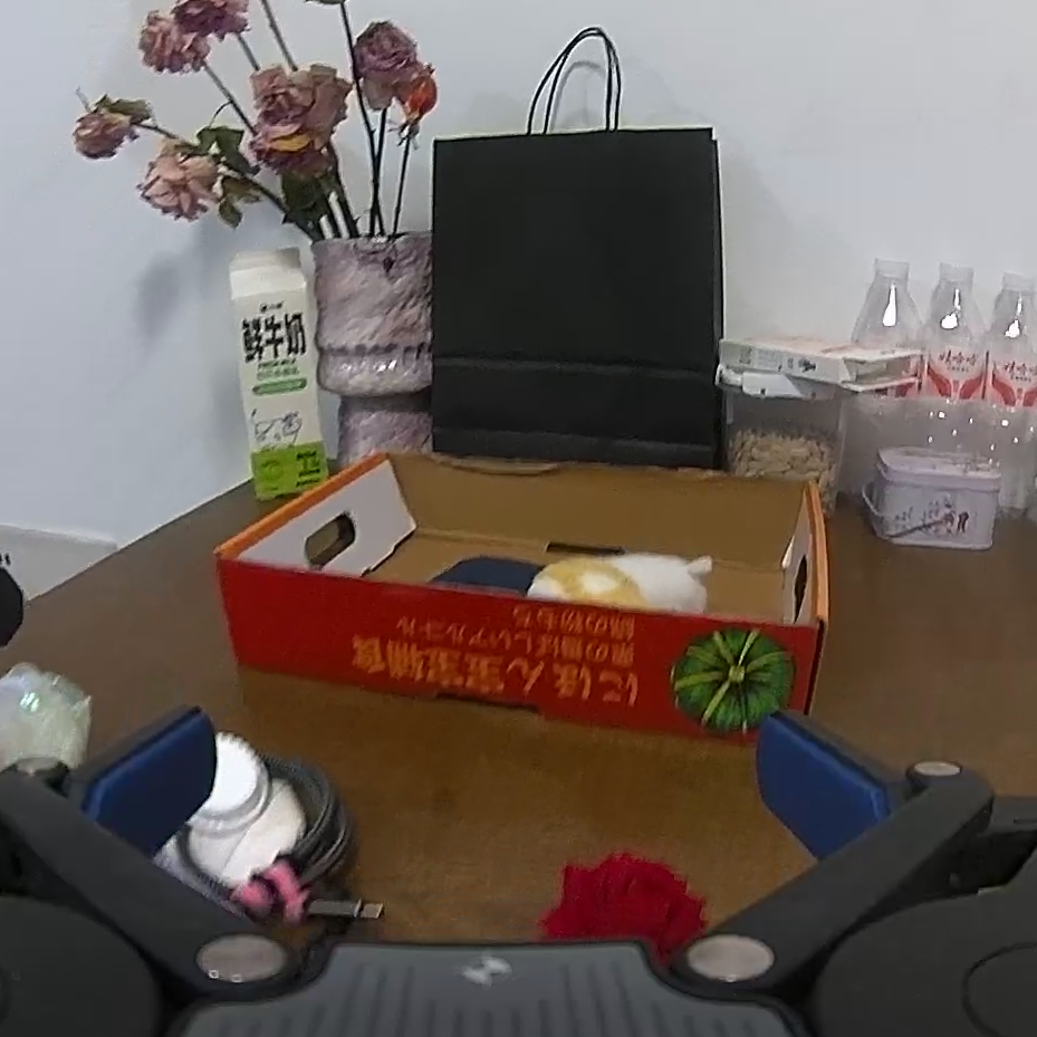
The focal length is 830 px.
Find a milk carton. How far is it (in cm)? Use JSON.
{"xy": [272, 306], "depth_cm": 73.3}
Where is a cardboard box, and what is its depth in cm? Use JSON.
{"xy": [328, 588], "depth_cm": 43.3}
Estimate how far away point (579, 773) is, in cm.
37.5
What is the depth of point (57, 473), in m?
1.127
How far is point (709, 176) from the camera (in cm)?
60.0
